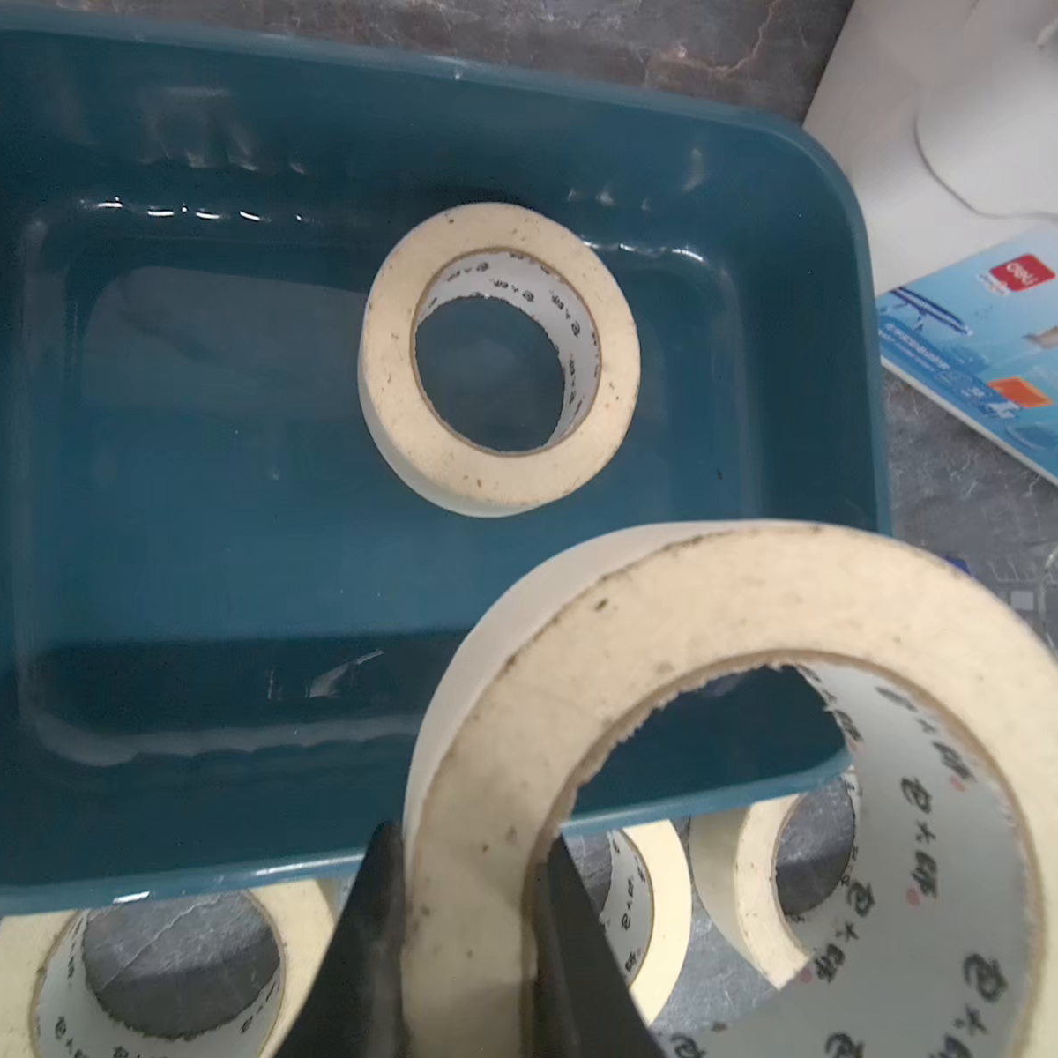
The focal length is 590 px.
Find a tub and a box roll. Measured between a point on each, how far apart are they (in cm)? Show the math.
Tub: at (982, 164), depth ≈ 20.8 cm
Box roll: at (384, 375), depth ≈ 22.3 cm
Offset in the image plane ≈ 22.3 cm
Depth offset = 22.3 − 20.8 = 1.5 cm
Distance = √(offset in the image plane² + depth offset²) = √(22.3² + 1.5²) = 22.4 cm
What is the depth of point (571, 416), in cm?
25.7
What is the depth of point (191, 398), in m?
0.243
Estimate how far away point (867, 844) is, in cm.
11.8
